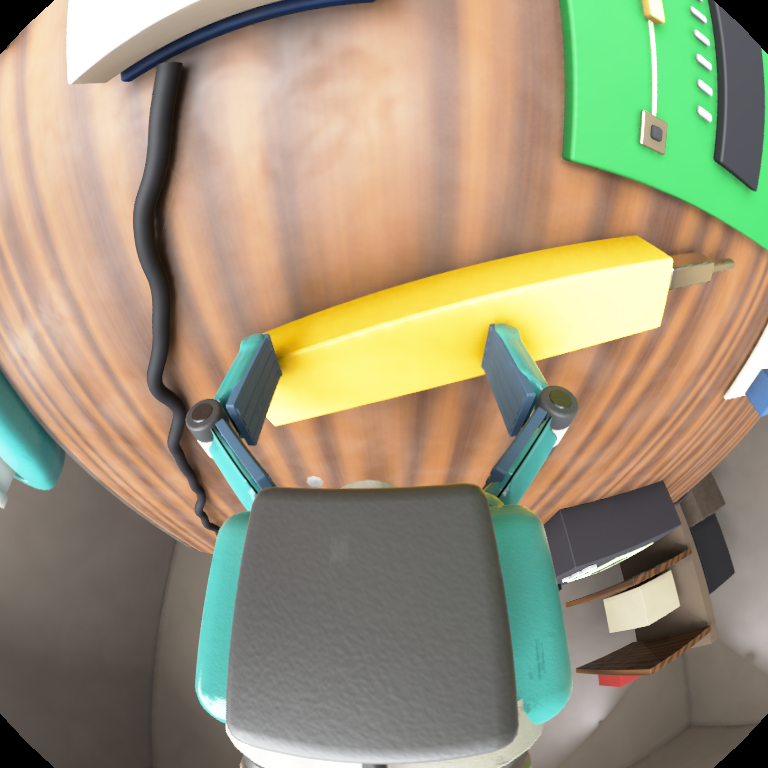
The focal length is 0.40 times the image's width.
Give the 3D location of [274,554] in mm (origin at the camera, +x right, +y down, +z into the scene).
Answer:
(-13, 20, 30)

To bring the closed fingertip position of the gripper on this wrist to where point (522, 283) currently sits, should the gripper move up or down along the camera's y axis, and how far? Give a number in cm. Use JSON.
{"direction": "up", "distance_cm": 2.6}

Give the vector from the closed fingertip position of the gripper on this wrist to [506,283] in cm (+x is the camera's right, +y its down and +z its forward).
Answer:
(5.5, -2.7, -1.6)

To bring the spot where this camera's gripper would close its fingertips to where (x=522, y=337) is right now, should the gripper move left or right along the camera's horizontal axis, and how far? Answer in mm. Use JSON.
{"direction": "right", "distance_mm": 67}

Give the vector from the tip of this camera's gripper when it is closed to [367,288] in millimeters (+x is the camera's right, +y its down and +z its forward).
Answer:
(-6, -32, 15)

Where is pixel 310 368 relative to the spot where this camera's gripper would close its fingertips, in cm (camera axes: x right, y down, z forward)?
(-3.3, 0.9, 0.7)

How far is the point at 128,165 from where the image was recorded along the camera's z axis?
3.42 inches

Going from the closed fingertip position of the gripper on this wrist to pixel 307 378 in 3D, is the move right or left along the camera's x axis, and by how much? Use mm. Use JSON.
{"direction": "left", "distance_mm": 36}

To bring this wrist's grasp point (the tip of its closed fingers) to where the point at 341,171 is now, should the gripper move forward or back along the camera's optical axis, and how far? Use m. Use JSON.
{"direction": "back", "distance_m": 0.027}

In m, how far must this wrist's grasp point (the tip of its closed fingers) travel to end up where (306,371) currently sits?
0.038

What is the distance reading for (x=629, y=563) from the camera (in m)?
1.091

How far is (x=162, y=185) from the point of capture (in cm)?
9.7

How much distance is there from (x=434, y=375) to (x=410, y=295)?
40 mm

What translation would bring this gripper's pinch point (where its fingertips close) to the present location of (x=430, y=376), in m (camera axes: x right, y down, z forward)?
(0.025, 0.013, 0.012)

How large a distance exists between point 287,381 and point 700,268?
0.846ft

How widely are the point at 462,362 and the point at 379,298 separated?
1.99 inches

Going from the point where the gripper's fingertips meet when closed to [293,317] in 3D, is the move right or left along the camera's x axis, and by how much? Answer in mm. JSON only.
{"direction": "left", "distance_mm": 48}

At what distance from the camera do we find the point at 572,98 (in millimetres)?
71

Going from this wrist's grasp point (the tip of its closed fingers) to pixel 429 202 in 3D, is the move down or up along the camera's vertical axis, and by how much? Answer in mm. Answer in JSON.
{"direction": "up", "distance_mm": 65}

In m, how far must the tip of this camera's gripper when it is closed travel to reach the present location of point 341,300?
0.039
